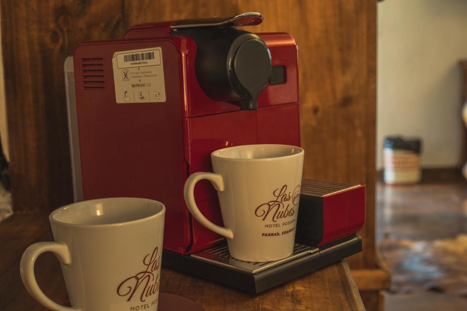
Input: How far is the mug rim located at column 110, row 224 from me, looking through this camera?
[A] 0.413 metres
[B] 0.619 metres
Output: [B] 0.619 metres
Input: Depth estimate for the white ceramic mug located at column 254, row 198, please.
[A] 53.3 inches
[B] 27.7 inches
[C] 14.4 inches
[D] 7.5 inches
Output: [B] 27.7 inches
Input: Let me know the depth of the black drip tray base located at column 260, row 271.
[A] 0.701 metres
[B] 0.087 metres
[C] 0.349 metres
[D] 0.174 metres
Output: [A] 0.701 metres
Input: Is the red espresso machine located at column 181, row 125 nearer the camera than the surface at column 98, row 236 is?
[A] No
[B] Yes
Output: [A] No
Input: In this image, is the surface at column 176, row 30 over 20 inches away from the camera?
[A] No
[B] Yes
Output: [B] Yes
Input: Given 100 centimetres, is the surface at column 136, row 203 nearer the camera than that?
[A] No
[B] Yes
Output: [B] Yes
